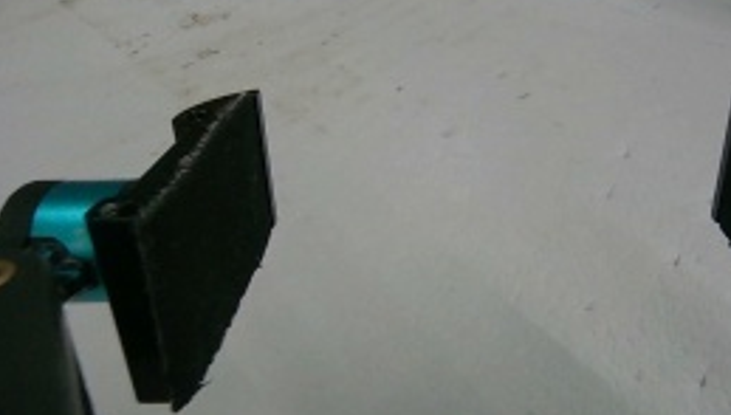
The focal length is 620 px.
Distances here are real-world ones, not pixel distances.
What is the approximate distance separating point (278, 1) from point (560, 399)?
217 millimetres

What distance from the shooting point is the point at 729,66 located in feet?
0.658

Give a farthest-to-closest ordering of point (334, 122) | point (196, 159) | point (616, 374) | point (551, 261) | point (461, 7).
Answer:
point (461, 7), point (334, 122), point (551, 261), point (616, 374), point (196, 159)

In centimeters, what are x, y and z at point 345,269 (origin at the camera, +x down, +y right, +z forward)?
(1.6, -0.4, 16.2)

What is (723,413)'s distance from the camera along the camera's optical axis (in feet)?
0.392

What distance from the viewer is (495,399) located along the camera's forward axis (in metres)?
0.130

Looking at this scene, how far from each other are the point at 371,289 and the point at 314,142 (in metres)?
0.064

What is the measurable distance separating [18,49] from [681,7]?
277mm

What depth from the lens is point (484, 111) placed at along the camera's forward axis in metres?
0.201

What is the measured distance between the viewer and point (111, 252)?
75mm

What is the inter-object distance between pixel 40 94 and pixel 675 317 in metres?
0.229

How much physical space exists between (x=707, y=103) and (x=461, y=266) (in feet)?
0.347

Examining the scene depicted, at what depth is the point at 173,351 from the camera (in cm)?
8.1

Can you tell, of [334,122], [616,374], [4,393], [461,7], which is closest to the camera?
[4,393]

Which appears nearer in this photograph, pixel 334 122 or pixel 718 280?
pixel 718 280

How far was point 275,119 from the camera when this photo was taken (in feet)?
0.696

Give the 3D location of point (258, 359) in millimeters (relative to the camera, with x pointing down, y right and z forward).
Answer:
(34, -24, 146)

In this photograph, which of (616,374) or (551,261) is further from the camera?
(551,261)

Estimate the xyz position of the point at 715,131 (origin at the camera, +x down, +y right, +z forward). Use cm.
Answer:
(-2.3, 10.9, 17.8)

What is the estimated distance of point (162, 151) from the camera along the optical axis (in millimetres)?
208

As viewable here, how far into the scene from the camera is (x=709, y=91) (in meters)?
0.192

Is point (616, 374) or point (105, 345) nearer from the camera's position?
point (616, 374)

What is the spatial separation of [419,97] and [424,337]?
0.316ft
